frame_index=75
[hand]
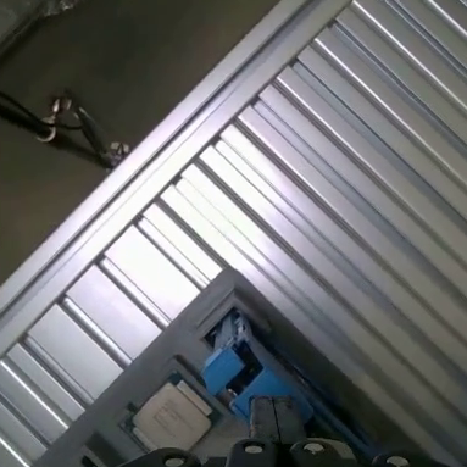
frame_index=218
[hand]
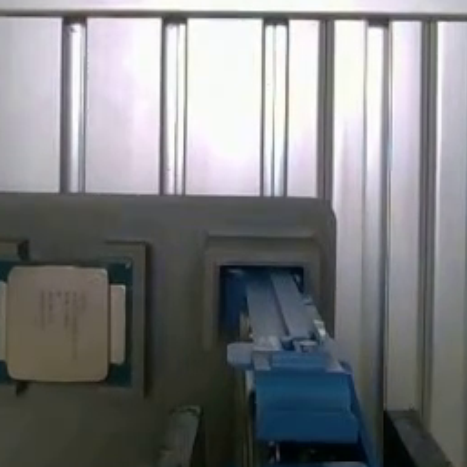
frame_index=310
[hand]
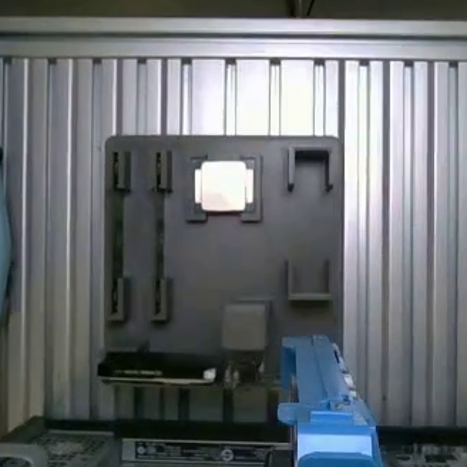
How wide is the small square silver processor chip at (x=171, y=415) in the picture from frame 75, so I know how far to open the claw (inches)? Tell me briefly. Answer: About 1.9 inches.
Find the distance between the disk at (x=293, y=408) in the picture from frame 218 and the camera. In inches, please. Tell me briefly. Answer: I'd say 4.6 inches.
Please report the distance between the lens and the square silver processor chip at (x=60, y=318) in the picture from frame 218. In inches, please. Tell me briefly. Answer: Depth: 10.2 inches.
